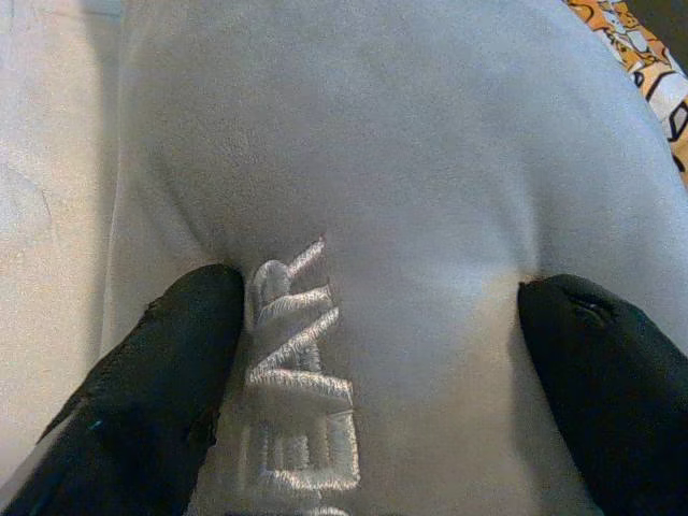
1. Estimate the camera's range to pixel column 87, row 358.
approx. 15.7 cm
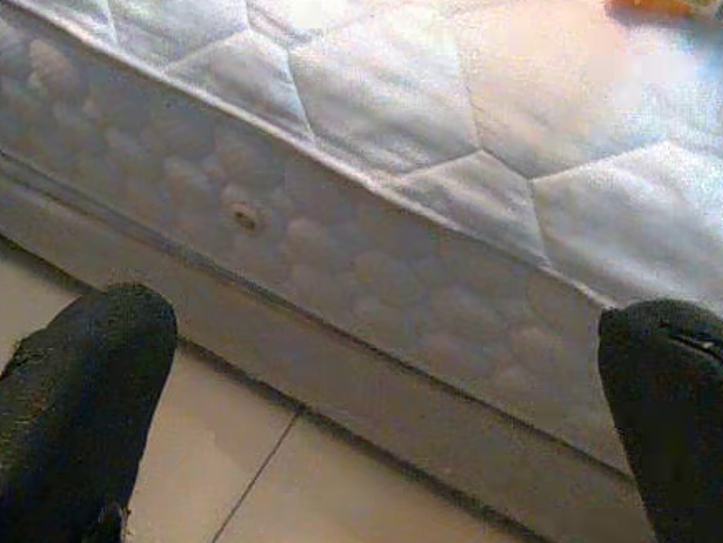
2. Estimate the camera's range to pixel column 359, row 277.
approx. 57.9 cm
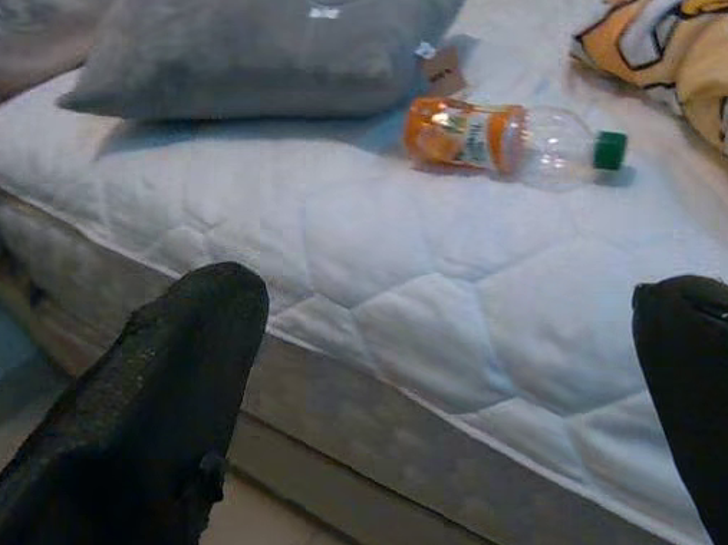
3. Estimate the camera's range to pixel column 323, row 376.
approx. 55.9 cm
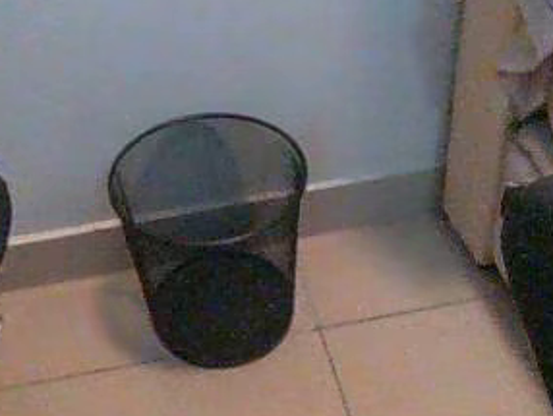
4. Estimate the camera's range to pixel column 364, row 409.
approx. 102.2 cm
